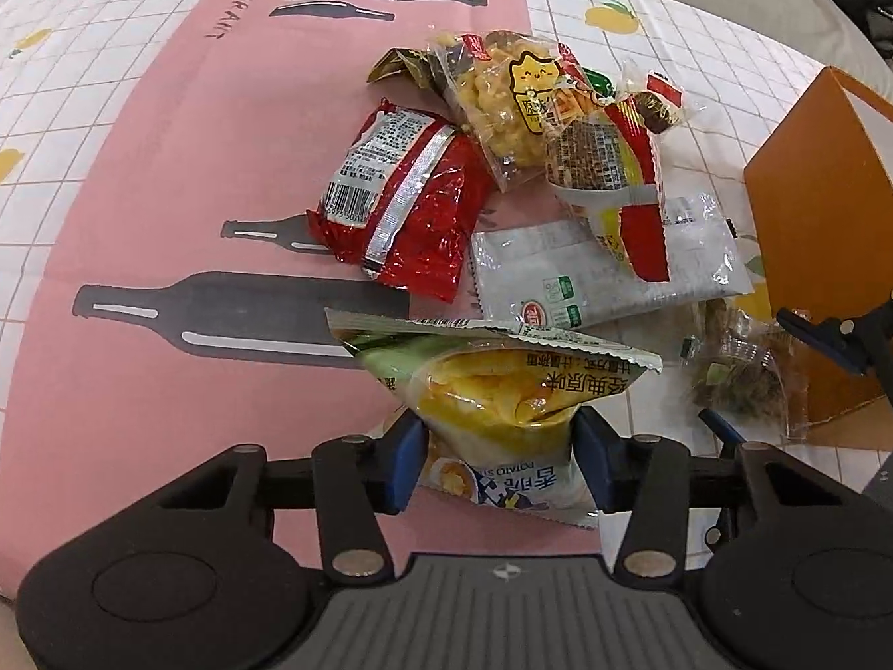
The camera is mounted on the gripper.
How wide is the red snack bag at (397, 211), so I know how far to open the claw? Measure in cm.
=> approx. 7.3 cm
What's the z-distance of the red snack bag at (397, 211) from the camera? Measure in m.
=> approx. 0.219 m
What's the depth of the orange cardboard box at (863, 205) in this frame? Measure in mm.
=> approx. 209 mm
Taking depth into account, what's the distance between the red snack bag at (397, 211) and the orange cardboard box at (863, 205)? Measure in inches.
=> approx. 9.4 in
